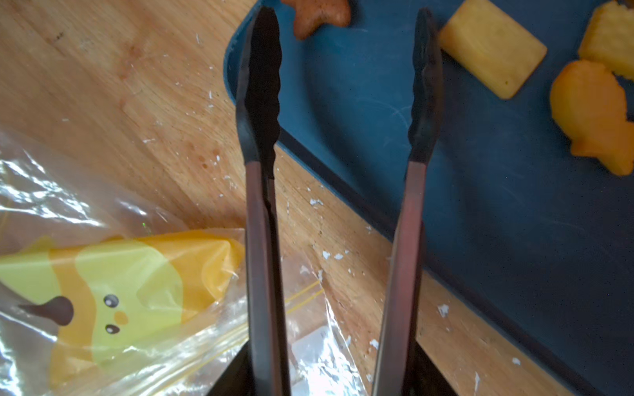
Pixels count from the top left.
Q: How much extra distance from the camera does the spot at [78, 4] have compared with the spot at [302, 225] in inches? Digits only.
A: 1.3
Q: How much extra distance from the camera does the spot at [179, 62] have compared with the spot at [593, 61] in inches? Digits only.
A: 1.9
Q: Straight-line distance, the spot at [302, 225] to the spot at [44, 202] in inches? Digits only.
A: 5.5
Q: Along the viewing direction, how far away is the spot at [44, 202] in inches? Digits only.
A: 5.9
Q: What's the z-distance of the spot at [105, 360] from the camera in inches? Digits only.
A: 6.2
Q: From where this photo was taken, how far away is the spot at [470, 329] in inches? Digits only.
A: 6.2
